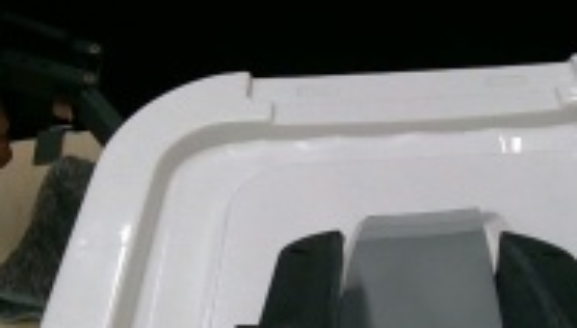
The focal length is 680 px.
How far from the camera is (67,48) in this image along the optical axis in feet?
1.303

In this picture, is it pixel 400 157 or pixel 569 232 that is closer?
pixel 569 232

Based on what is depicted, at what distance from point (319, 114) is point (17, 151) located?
45.1cm

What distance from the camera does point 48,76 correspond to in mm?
383

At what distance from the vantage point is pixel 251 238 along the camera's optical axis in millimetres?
163

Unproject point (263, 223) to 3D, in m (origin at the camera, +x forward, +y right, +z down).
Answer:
(0.166, -0.006, 0.015)

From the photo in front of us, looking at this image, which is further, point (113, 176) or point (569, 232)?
point (113, 176)

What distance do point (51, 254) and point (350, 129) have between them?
0.325 m

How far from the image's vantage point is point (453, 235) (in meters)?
0.120

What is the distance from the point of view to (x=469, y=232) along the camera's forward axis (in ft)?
0.392

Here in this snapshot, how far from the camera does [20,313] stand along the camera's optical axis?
17.08 inches

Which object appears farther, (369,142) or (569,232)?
(369,142)

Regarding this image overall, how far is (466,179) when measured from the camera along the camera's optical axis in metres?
0.172

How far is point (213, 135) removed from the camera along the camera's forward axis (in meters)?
0.192

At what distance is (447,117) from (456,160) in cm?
1.4

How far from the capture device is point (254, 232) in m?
0.164

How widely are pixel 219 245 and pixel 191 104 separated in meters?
0.051

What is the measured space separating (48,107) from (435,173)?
0.913 ft

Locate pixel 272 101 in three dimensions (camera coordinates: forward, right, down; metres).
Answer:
(0.197, -0.004, -0.017)

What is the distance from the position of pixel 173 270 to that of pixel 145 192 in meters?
0.024

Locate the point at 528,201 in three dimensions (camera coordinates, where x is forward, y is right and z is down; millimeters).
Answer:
(165, 60, 9)
